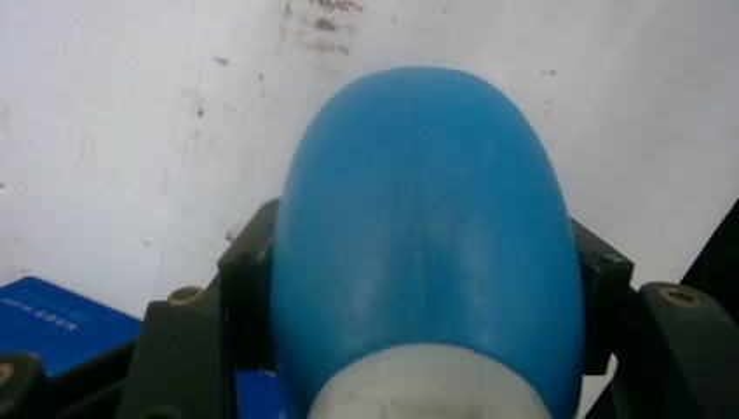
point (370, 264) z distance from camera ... 68 mm
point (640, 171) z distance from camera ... 203 mm
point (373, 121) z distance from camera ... 80 mm
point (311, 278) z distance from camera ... 70 mm
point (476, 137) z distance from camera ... 76 mm
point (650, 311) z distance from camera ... 67 mm
